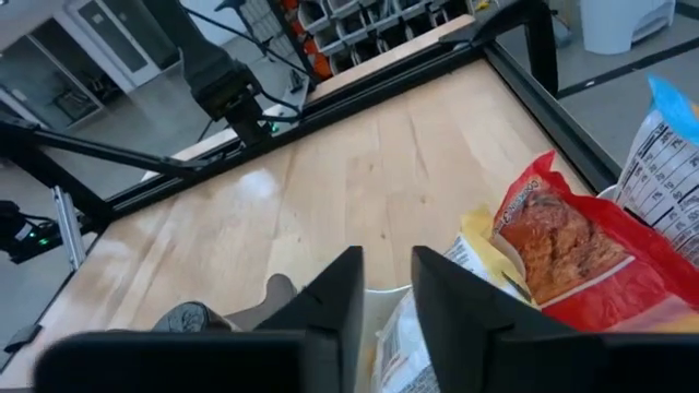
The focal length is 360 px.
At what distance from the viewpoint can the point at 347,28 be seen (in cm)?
200.2

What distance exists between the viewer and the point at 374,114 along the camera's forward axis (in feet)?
1.67

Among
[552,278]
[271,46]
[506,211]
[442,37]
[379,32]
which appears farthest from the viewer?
[271,46]

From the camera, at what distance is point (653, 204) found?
0.12 meters

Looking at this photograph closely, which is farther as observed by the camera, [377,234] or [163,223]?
[163,223]

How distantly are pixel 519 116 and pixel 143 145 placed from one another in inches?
168.78

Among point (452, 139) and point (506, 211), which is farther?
point (452, 139)

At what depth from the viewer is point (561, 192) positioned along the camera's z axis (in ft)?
0.47

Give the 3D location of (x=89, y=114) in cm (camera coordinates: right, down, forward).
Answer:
(-396.5, -129.3, 528.2)

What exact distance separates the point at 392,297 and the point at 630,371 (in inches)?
7.25

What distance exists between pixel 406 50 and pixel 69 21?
5885mm

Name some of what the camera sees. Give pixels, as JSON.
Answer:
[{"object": "pale packet", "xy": [470, 262]}]

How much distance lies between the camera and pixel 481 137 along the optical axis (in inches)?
14.53

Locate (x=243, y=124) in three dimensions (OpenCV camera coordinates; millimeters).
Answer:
(-170, -117, 553)

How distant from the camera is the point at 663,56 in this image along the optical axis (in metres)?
1.57

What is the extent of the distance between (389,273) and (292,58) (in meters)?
2.58

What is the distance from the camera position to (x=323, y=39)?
2.05 metres

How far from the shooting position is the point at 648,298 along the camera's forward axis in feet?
0.36
